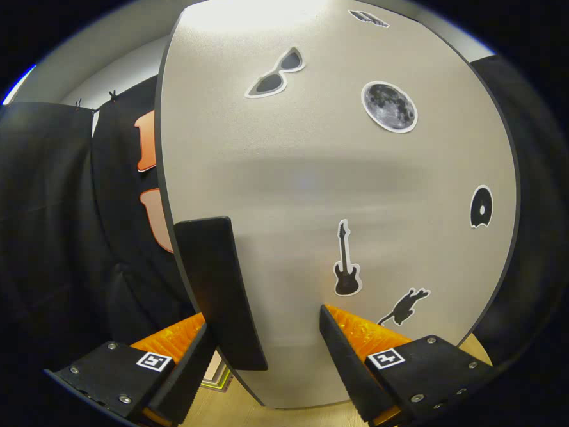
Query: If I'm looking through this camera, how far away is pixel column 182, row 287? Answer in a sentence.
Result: The range from the camera to pixel column 182, row 287 is 68.7 cm.
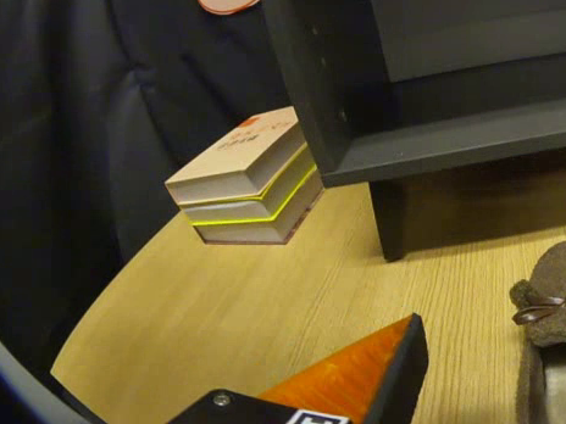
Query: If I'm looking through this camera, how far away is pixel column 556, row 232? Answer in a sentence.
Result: The range from the camera to pixel column 556, row 232 is 28.8 cm.
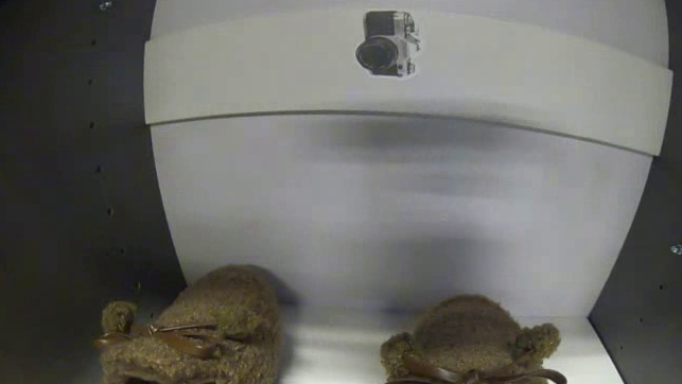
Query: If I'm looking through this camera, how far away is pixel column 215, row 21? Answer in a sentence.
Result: The range from the camera to pixel column 215, row 21 is 18.5 cm.
